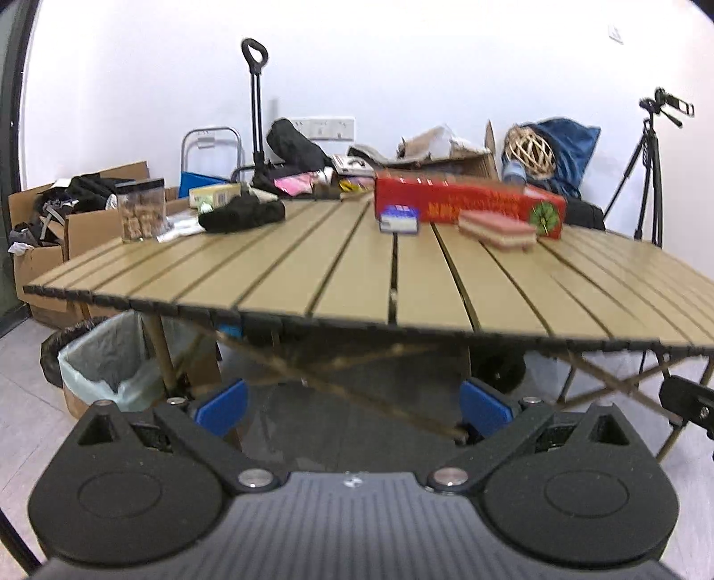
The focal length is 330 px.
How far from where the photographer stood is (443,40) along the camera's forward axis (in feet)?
3.20

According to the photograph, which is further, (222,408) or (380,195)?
(380,195)

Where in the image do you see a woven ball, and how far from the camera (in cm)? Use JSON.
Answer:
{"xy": [533, 149], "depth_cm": 96.8}

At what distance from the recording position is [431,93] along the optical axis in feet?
3.55

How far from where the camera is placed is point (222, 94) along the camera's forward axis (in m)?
1.15

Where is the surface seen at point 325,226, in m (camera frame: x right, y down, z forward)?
(-0.044, -0.109, 0.493)

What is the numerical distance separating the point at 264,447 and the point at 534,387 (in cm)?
78.6

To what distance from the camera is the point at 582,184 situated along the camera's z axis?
3.700ft

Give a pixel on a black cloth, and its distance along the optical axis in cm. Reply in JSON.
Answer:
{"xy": [242, 214], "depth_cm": 45.1}

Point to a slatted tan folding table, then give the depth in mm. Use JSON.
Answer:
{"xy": [312, 276], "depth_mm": 306}

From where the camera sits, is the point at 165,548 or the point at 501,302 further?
the point at 501,302

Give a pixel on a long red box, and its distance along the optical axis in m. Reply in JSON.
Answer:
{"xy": [468, 202], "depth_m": 0.504}

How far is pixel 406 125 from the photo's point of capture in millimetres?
1151

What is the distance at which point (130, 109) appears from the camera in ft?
3.83

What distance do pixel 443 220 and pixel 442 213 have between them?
12 millimetres

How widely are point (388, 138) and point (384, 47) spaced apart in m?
0.39

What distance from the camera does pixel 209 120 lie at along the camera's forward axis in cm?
119.8

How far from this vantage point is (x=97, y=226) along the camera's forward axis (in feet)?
2.44

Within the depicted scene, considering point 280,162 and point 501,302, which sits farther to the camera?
point 280,162

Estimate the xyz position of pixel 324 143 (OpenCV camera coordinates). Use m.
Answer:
(-0.121, -0.613, 1.217)

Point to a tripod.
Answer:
[650, 167]

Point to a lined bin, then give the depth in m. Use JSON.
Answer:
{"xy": [105, 361], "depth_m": 0.491}

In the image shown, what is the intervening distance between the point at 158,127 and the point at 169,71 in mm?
283
